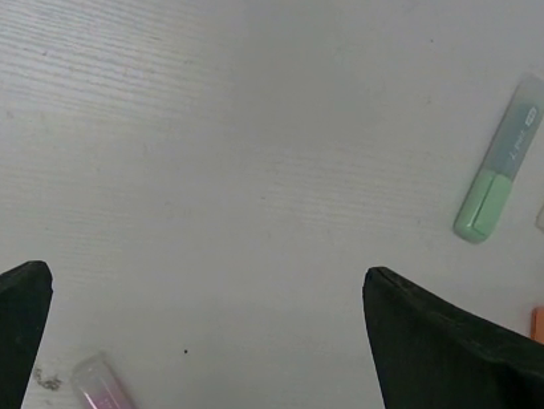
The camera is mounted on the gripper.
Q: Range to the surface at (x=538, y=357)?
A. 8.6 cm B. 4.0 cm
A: A
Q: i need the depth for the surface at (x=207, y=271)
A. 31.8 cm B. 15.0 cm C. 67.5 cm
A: A
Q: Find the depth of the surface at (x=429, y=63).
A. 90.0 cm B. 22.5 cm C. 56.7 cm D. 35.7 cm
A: D
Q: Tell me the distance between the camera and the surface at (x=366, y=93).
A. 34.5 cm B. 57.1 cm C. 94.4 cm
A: A
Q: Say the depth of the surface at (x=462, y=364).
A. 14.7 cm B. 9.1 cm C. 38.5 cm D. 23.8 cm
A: B
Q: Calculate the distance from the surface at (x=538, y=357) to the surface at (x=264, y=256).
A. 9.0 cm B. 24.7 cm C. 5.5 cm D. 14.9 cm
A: B
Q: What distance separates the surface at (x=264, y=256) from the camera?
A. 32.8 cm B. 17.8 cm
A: A
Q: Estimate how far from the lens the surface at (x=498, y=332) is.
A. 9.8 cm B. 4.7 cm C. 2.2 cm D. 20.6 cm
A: A
